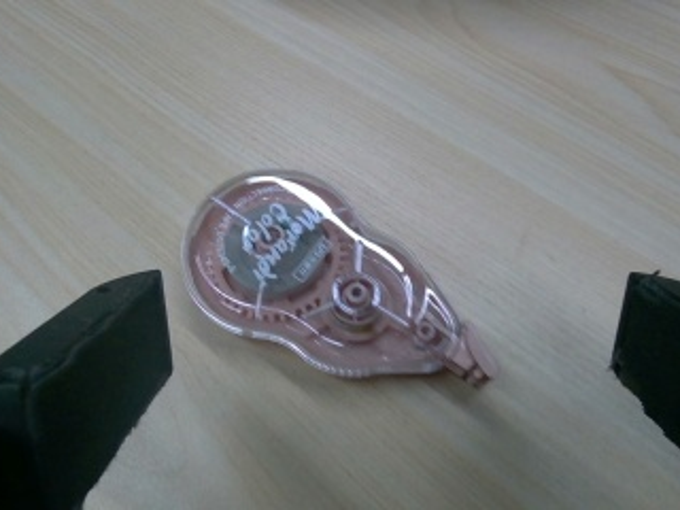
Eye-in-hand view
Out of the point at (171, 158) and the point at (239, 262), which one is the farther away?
The point at (171, 158)

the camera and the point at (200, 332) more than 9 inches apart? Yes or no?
No

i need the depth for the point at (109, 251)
About 5.7 inches

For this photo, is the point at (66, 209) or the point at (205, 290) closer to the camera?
The point at (205, 290)

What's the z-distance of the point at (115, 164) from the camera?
About 6.3 inches

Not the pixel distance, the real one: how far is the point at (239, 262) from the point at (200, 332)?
About 0.9 inches

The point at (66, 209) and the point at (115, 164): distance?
About 0.9 inches

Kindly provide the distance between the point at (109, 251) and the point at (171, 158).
About 1.5 inches

